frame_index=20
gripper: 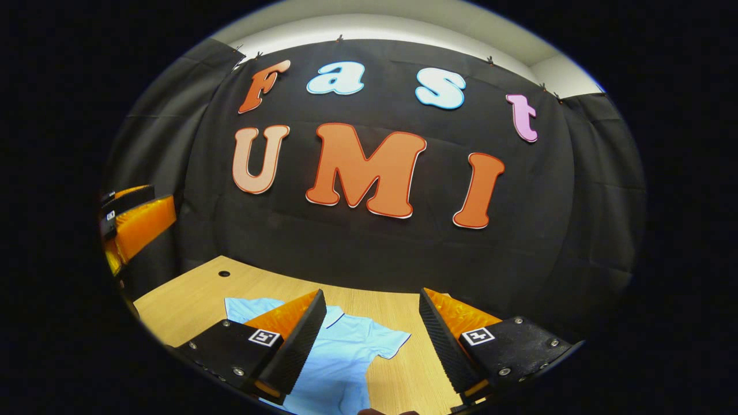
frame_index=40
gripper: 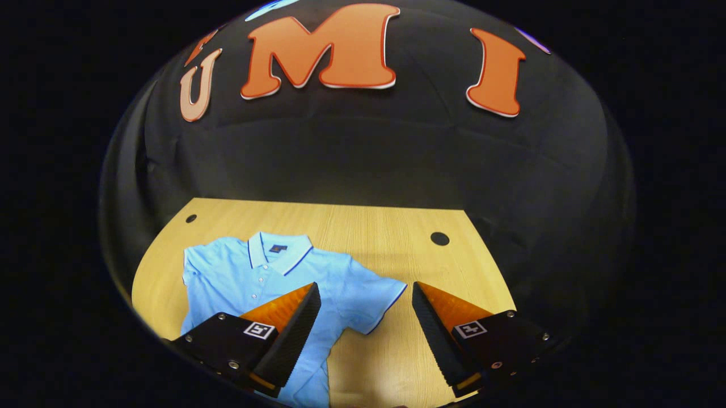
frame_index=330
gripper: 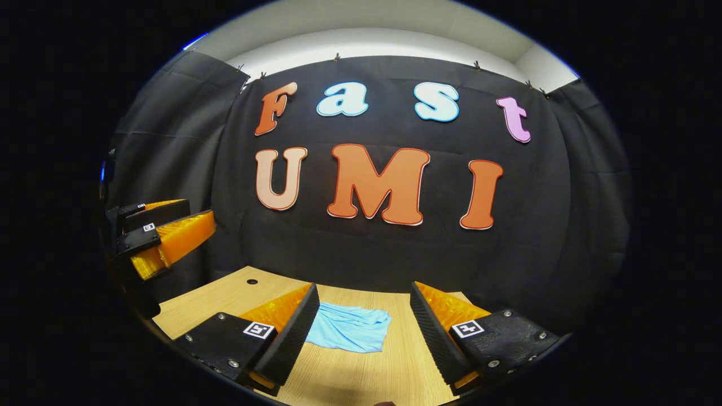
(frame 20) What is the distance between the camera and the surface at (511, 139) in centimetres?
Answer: 54
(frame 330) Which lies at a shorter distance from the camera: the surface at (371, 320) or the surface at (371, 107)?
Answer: surface at (371, 320)
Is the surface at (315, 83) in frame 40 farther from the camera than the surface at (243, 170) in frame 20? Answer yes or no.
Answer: no
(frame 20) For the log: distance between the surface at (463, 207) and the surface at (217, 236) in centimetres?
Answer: 104
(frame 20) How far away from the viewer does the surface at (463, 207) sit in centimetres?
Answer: 58
